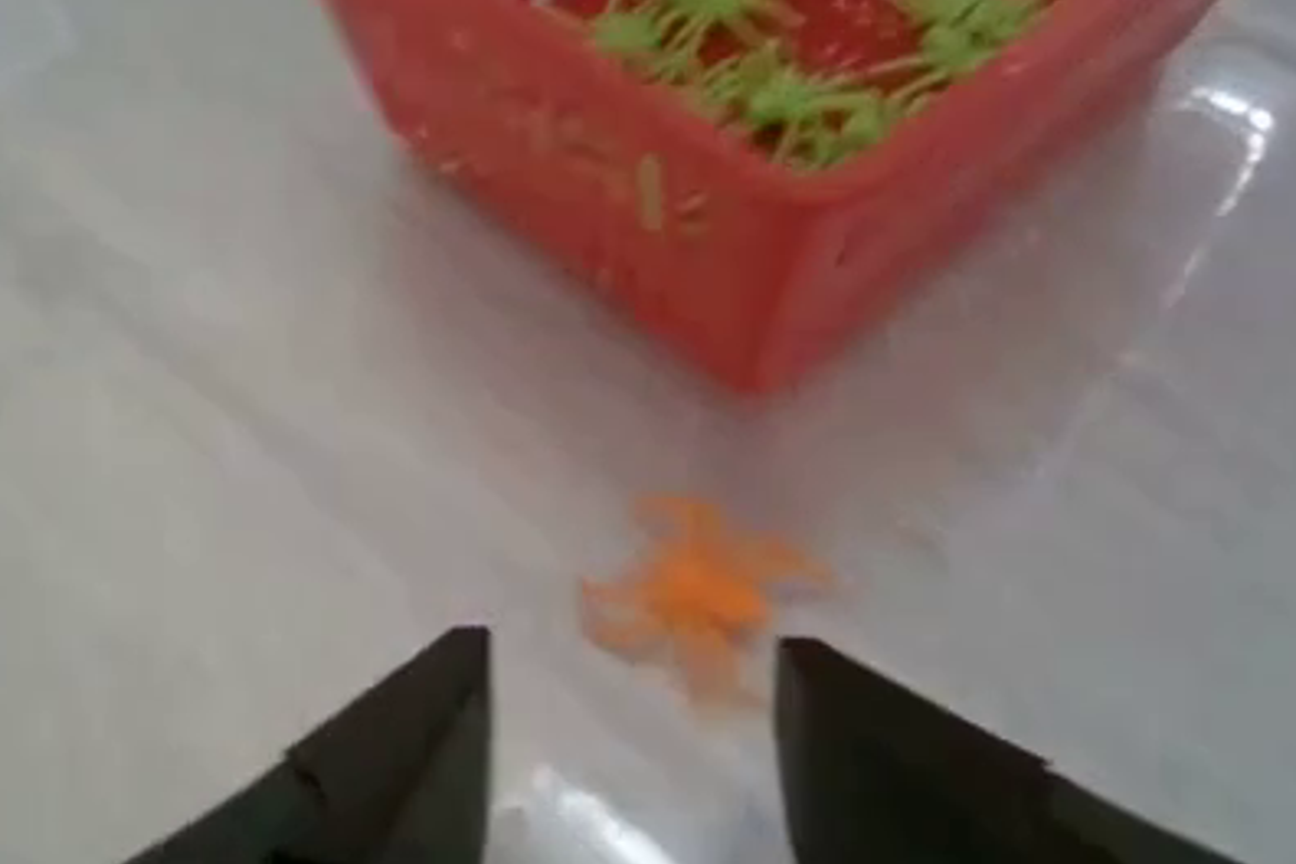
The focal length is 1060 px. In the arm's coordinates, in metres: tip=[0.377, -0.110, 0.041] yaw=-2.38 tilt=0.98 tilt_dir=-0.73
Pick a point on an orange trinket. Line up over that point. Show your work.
Orange trinket: pixel (698, 594)
Going straight down, the gripper lands at: (659, 788)
Gap right in the picture ~ 0.007 m
Gap up in the picture ~ 0.028 m
Picture right, in the arm's axes = (cos(yaw), sin(yaw)) = (cos(-2.38), sin(-2.38)) = (-0.724, -0.690)
Picture up, in the arm's axes = (-sin(yaw), cos(yaw)) = (0.690, -0.724)
Move = gap right * picture right + gap up * picture up = 0.007 * (-0.724, -0.690) + 0.028 * (0.690, -0.724) = (0.014, -0.025) m
Target = tip + move = (0.377, -0.110) + (0.014, -0.025) = (0.391, -0.135) m
Distance to move = sqrt(0.014**2 + (-0.025)**2) = 0.029 m
Lined up before the move (within 0.02 m)? 0.029 >= 0.02, so no
